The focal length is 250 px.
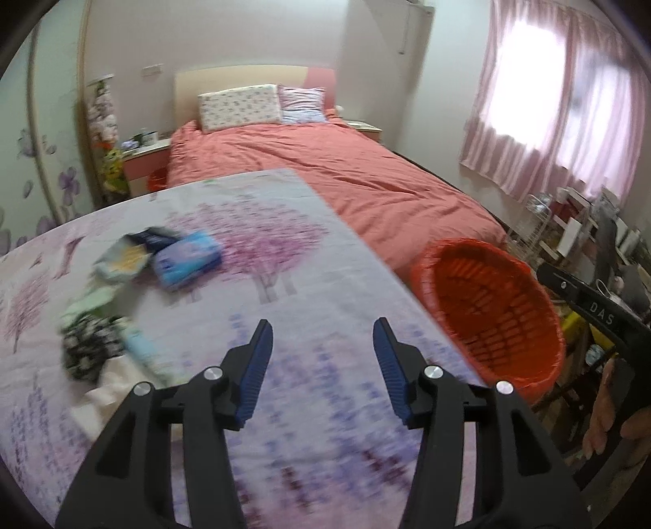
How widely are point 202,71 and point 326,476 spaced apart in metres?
2.324

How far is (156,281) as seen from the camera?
8.82 inches

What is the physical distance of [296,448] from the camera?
0.137 metres

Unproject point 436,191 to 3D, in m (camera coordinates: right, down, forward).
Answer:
(0.574, -0.382, 1.149)

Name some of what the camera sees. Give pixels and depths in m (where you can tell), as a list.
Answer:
- orange basket (494, 309): 0.392 m
- blue packet (188, 261): 0.225 m
- crumpled pale wrapper (122, 261): 0.192 m
- black-and-white patterned wrapper (88, 352)
- nightstand (147, 157): 1.372 m
- floral cloth (285, 252): 0.282 m

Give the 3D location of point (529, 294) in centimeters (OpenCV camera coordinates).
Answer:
(36.4, 5.2, 33.2)

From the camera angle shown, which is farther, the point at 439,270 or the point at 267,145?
the point at 267,145

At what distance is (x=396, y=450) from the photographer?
0.139m

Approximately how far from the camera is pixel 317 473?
0.125 meters

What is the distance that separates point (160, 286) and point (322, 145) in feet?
4.852

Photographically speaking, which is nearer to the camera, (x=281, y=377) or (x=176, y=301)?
(x=281, y=377)

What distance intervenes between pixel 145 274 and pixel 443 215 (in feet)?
3.394

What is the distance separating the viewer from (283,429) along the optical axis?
14.7 centimetres

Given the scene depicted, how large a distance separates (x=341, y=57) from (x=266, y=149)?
62.31 inches

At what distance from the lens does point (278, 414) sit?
0.154m

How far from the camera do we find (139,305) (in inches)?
7.83

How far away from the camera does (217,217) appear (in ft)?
1.052

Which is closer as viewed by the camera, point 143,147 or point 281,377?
point 281,377
